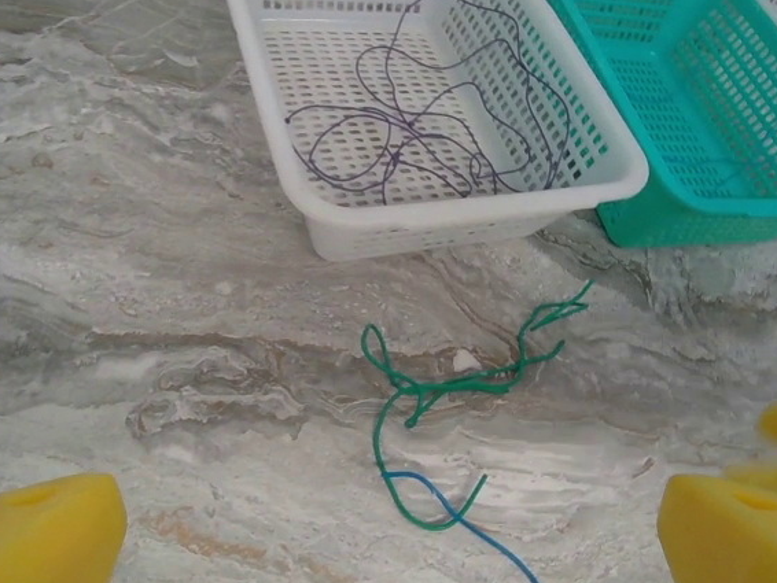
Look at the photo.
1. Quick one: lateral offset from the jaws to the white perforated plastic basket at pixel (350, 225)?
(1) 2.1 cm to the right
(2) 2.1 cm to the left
(2) 2.1 cm to the left
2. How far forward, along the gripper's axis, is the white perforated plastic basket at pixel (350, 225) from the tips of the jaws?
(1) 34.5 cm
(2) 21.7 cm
(2) 21.7 cm
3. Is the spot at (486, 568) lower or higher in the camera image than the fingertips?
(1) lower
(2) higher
(1) lower
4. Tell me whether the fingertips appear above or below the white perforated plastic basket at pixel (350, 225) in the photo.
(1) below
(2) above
(1) below
